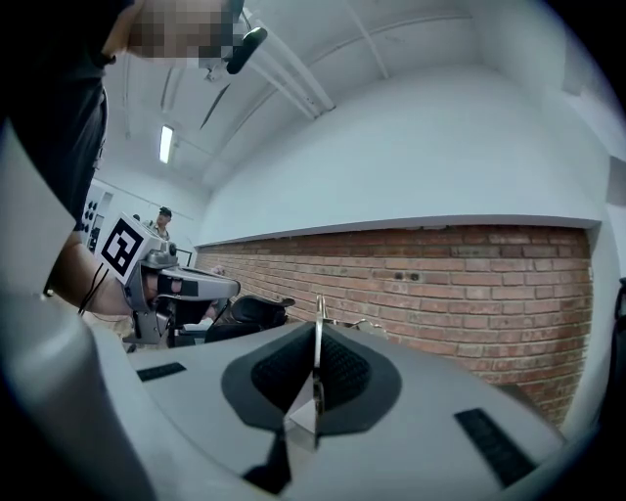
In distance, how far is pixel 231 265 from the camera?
166.6cm

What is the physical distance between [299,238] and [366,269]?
0.535 m

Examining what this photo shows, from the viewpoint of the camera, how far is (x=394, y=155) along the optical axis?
2.070ft

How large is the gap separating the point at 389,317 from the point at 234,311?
0.675 meters

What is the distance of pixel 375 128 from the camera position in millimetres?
751

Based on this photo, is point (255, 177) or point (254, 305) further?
point (255, 177)

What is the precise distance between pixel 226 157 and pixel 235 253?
83.35 inches

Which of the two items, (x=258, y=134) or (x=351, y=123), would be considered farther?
(x=258, y=134)

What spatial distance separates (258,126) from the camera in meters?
1.674

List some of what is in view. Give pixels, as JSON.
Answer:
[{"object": "thin metal blade", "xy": [320, 310]}]

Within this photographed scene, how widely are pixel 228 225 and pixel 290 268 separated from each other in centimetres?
127.3

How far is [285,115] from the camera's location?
1491 millimetres

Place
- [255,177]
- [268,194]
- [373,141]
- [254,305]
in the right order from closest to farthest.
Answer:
[254,305] → [373,141] → [268,194] → [255,177]

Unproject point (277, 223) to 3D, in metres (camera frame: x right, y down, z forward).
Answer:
(-0.278, -0.200, 1.051)

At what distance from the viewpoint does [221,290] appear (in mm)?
170

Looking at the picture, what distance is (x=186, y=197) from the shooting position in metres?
3.098

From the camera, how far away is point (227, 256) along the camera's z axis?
1.811 m

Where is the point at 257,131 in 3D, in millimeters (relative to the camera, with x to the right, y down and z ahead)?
(-856, -1777, 1764)
